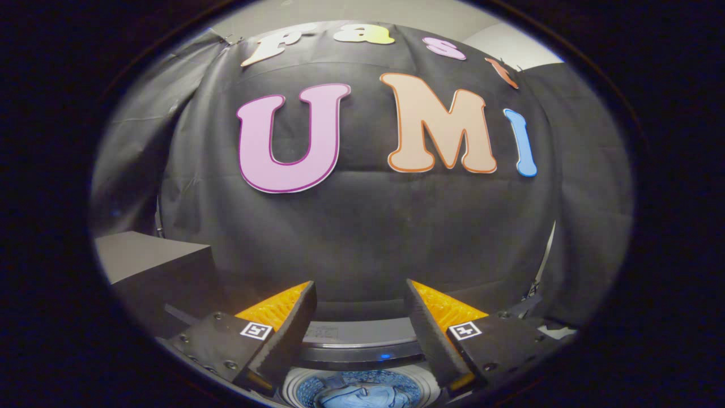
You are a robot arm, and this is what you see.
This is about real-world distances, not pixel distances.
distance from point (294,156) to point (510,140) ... 59 centimeters.
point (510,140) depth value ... 38 centimeters.
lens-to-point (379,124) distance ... 36 centimeters.
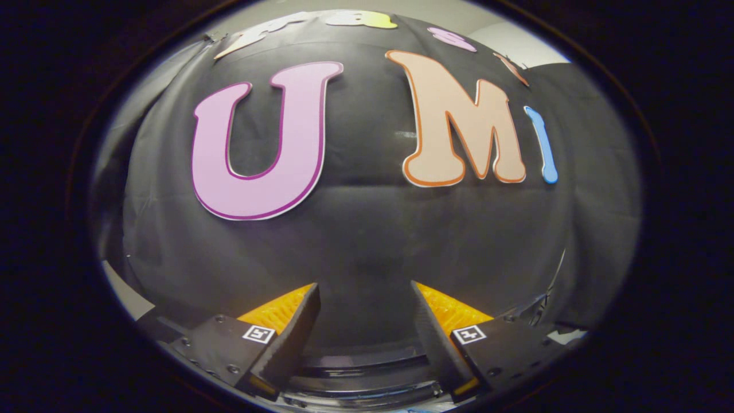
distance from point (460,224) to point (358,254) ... 18 centimeters.
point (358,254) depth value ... 28 centimeters.
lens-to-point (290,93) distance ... 23 centimeters.
